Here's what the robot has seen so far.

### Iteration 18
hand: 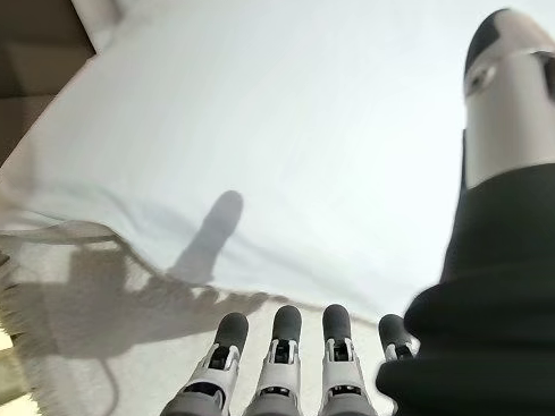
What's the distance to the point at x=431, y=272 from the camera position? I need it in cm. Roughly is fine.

I'd estimate 25cm.

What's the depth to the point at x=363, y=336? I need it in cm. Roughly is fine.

Depth: 25cm.

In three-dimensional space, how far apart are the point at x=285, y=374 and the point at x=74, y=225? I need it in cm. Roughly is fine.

I'd say 19cm.

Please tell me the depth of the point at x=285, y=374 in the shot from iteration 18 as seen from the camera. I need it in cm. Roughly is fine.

Approximately 11cm.

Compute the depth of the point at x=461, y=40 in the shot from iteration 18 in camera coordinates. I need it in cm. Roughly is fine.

I'd say 40cm.


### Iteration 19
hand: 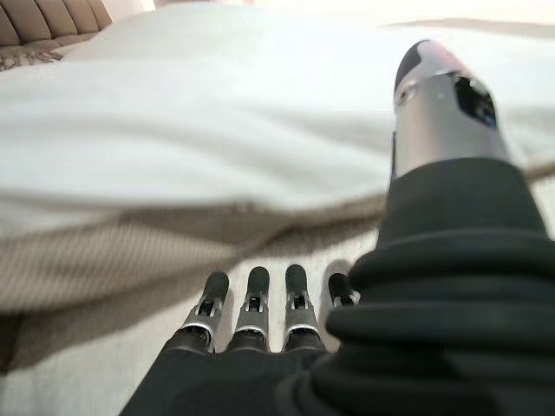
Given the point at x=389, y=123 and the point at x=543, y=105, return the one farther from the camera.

The more distant is the point at x=543, y=105.

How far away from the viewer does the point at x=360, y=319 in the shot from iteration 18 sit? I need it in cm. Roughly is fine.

Estimated at 25cm.

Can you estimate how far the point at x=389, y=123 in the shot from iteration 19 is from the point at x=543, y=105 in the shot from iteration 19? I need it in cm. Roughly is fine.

12cm

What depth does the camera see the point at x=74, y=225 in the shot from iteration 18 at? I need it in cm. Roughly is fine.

About 24cm.

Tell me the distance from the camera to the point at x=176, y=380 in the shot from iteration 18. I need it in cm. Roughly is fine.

I'd say 27cm.

